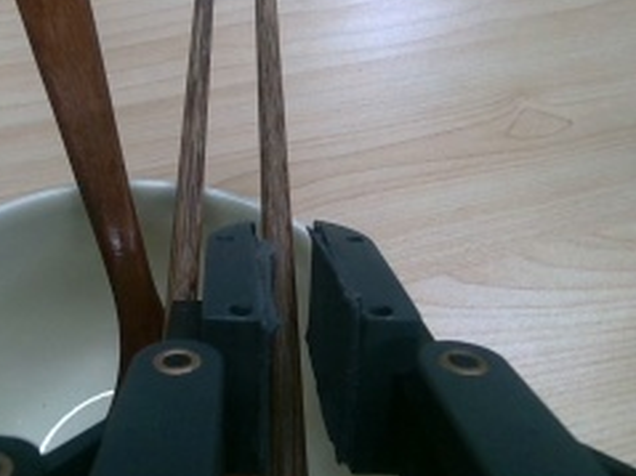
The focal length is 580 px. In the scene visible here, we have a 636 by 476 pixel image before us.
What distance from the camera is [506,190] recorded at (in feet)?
0.77

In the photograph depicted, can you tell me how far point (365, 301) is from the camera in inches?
3.23

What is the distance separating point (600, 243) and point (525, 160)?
0.04 m

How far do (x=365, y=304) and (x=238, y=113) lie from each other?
0.16 m

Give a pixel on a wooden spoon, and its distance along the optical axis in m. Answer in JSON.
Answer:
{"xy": [73, 94], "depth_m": 0.092}

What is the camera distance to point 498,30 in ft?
0.92

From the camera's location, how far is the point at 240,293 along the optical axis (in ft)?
0.27

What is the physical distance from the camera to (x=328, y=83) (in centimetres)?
24.4

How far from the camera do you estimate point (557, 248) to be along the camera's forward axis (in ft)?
0.73

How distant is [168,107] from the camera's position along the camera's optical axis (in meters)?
0.22

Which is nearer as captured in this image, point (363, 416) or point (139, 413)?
point (139, 413)

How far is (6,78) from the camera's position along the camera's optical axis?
21.4 centimetres

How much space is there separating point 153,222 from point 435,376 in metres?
0.06

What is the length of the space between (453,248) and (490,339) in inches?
1.34

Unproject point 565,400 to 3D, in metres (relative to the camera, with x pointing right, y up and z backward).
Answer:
(0.075, -0.051, -0.193)

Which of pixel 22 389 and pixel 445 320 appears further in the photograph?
pixel 445 320

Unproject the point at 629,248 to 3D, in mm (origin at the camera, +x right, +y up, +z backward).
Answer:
(111, -4, -230)

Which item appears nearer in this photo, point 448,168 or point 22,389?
point 22,389
